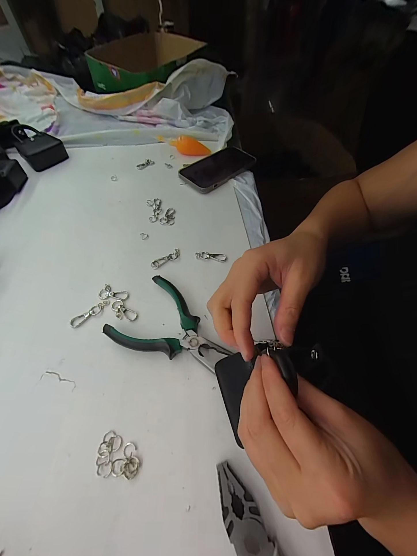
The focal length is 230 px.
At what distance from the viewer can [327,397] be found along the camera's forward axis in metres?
0.159

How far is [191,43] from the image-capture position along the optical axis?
2.257 ft

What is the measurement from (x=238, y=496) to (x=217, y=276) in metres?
0.229

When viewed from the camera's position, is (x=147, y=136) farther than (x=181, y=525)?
Yes

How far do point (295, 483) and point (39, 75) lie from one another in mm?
1018

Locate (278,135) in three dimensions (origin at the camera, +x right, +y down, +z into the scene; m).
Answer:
(0.319, -0.644, 1.032)

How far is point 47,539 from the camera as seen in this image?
183 mm

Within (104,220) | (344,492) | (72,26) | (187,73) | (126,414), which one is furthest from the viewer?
(72,26)

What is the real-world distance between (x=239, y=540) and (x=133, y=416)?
130 millimetres

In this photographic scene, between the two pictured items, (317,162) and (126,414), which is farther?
(317,162)

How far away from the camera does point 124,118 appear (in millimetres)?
588

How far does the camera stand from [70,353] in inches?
10.43

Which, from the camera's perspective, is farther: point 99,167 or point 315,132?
point 315,132

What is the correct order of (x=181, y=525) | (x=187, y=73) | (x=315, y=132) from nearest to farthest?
1. (x=181, y=525)
2. (x=187, y=73)
3. (x=315, y=132)

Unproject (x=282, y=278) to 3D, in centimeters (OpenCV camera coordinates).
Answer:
(6.4, 0.1, 19.5)

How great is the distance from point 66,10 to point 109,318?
1.142m

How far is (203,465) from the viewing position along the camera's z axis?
8.25 inches

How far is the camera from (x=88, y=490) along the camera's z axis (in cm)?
19.9

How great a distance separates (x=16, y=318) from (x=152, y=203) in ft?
0.870

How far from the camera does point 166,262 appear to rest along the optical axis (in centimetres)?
33.8

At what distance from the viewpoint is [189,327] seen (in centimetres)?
26.6

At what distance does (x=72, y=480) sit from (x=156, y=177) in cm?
47.2

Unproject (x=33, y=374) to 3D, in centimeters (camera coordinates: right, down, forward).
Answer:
(-19.3, 10.7, 25.1)
